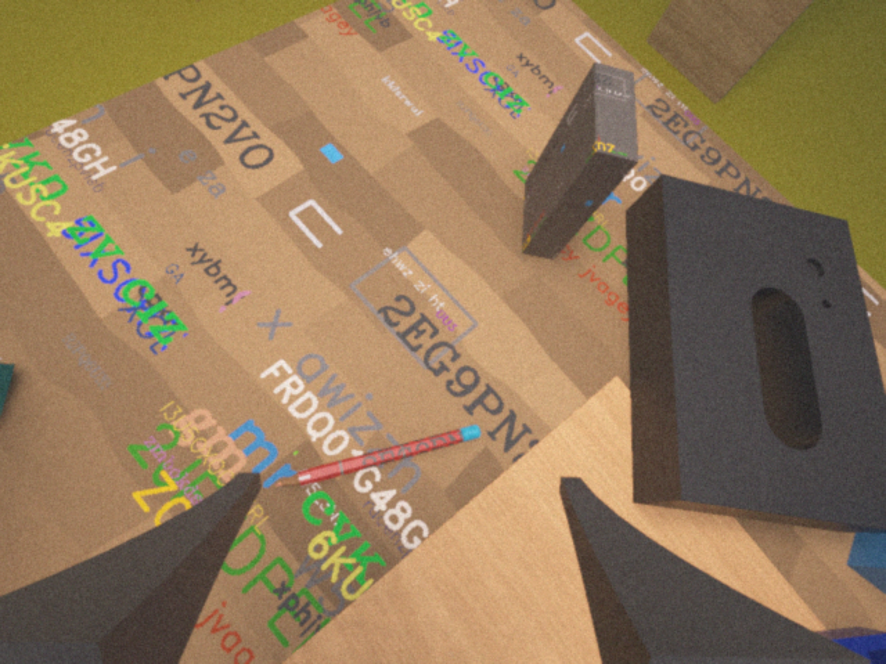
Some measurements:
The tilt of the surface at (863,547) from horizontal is 90°.
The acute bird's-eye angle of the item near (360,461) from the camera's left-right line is 16°.
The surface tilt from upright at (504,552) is 90°.
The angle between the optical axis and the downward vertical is 24°.
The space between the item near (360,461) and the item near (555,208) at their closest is 11.5 cm.
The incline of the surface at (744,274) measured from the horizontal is 0°.
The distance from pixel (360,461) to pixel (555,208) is 16.8 cm.
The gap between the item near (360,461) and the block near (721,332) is 9.0 cm.
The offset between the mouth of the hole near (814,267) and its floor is 0.4 cm.
